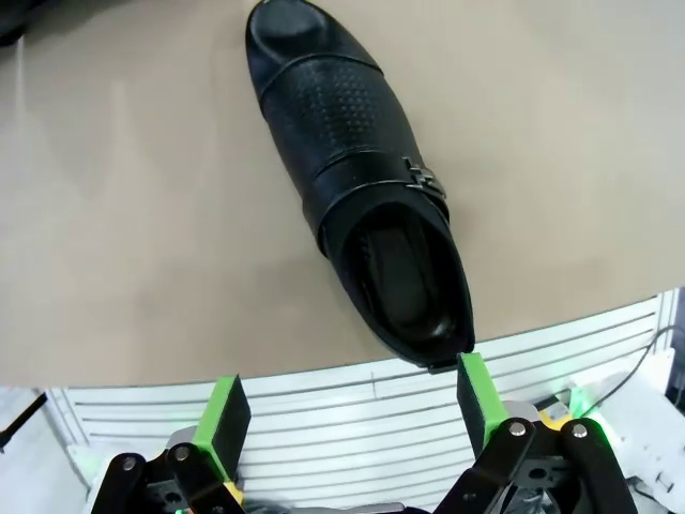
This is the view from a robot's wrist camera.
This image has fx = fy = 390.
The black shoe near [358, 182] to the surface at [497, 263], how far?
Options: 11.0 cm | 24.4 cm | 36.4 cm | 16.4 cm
16.4 cm
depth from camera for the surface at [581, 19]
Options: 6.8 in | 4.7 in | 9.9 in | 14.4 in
9.9 in
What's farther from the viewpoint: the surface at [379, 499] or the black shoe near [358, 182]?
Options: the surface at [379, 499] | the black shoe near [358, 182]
the surface at [379, 499]
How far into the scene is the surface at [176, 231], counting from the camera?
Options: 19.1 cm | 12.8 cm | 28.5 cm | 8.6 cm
28.5 cm
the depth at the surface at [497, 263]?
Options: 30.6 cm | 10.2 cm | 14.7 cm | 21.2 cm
30.6 cm
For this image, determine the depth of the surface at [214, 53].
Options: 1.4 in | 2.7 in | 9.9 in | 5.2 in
9.9 in
